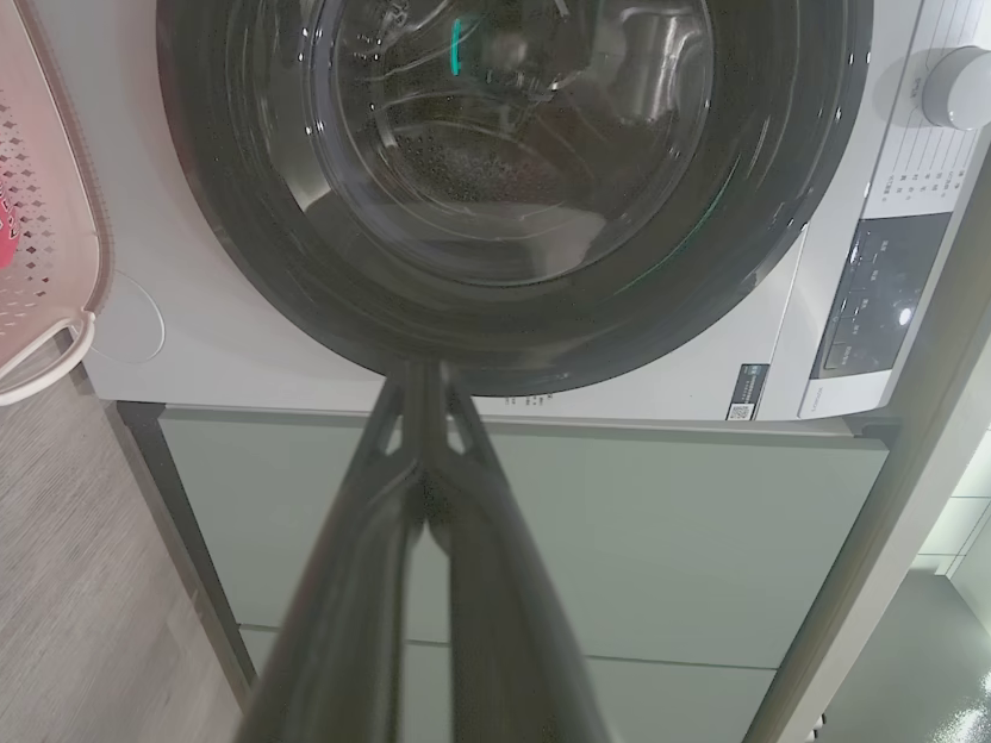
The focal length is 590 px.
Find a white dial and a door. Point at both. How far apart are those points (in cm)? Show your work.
White dial: at (966, 86), depth ≈ 40.1 cm
Door: at (515, 132), depth ≈ 48.2 cm
Gap across the image ≈ 31.5 cm
Depth gap = 48.2 − 40.1 = 8.1 cm
Total distance = √(gap across the image² + depth gap²) = √(31.5² + 8.1²) = 32.5 cm
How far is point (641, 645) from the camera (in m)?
0.813
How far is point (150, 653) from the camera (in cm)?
82.4
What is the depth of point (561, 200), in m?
0.491
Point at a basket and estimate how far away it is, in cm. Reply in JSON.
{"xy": [36, 205], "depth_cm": 48.1}
